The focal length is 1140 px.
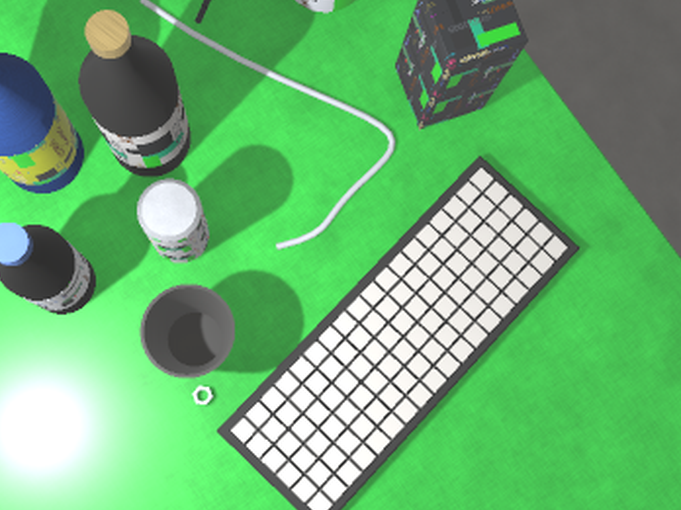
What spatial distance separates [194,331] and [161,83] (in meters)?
0.27

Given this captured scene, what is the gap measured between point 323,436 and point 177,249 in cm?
21.8

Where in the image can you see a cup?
(186, 331)

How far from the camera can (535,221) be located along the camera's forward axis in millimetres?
1078

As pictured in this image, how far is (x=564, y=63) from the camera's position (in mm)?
1985

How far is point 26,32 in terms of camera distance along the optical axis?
3.586ft

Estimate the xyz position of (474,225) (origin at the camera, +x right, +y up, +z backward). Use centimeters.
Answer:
(12.6, 2.8, -107.4)

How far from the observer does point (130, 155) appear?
99.6 cm

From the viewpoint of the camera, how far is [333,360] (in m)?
1.05

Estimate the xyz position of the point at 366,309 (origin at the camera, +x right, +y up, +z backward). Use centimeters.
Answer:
(2.4, -5.1, -105.6)

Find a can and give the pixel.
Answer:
(173, 219)

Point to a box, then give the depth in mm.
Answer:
(458,45), 908 mm

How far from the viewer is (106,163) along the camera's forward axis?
1.08m

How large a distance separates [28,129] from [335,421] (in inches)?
14.82

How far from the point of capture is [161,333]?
102.6cm

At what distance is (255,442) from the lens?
3.386ft
